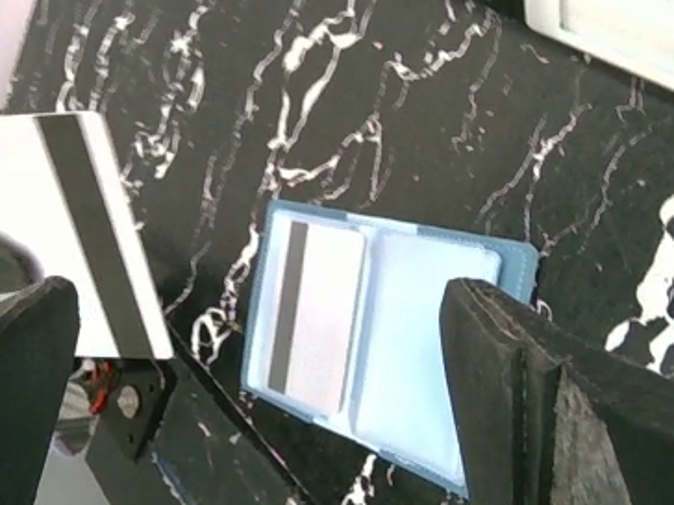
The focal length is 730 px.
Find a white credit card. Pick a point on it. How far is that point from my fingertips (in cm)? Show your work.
Where the fingertips would meet: at (257, 288), depth ~ 14.9 cm
White credit card: at (323, 259), depth ~ 35.1 cm
Forward = object depth - fingertip depth = 35.1 - 14.9 = 20.2 cm
Right of the fingertips ~ 2.0 cm
Down from the fingertips ~ 0.9 cm
Straight-line distance = sqrt(forward**2 + right**2 + down**2) = sqrt(20.2**2 + 2.0**2 + 0.9**2) = 20.3 cm
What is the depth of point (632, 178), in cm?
25.9
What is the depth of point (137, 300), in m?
0.214
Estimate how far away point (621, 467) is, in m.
0.073
